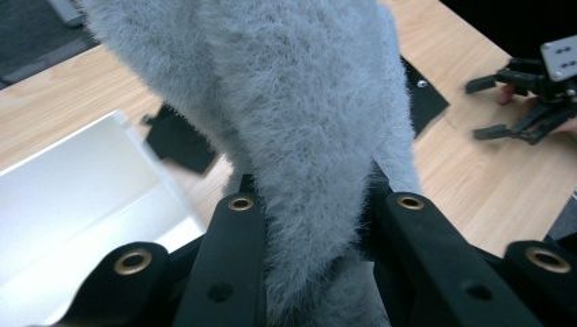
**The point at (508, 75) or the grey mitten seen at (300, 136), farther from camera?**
point at (508, 75)

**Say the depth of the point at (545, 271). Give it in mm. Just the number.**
55

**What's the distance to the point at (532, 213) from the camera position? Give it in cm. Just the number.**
40.1

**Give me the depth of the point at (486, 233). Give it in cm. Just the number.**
38.0

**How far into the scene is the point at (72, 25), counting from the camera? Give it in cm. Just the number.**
125.9

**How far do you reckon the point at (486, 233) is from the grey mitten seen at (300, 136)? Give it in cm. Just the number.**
40.6

